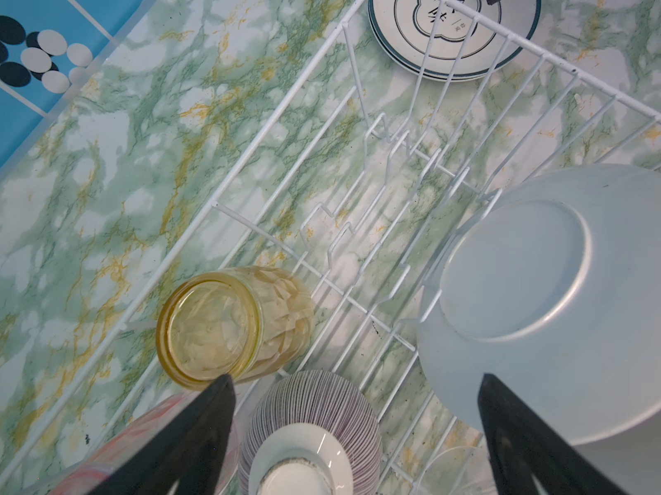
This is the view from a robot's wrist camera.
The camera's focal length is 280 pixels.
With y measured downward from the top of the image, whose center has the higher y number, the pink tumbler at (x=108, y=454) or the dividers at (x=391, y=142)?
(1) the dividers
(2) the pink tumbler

2

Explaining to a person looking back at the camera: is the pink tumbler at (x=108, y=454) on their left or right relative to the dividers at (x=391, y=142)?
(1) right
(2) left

1

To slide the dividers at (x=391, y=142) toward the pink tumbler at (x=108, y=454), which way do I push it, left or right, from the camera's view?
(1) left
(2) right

1

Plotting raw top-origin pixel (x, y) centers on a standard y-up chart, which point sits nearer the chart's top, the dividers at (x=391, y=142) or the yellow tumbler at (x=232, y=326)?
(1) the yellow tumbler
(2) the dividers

1

